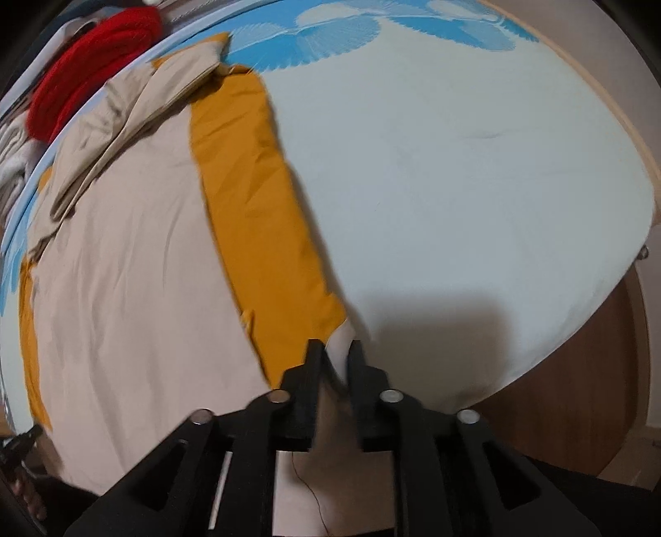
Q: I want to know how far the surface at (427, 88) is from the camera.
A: It's about 0.201 m away.
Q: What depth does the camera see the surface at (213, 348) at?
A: Roughly 0.158 m from the viewpoint.
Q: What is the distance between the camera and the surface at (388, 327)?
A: 0.158 m or so.
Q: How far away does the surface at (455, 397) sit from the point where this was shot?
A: Looks like 0.143 m.
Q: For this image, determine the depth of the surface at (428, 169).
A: Its depth is about 0.178 m.
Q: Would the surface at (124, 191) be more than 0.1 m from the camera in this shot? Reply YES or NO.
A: YES.
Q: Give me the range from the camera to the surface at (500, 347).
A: Depth: 0.145 m.
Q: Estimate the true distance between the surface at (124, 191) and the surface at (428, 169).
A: That's roughly 0.317 m.
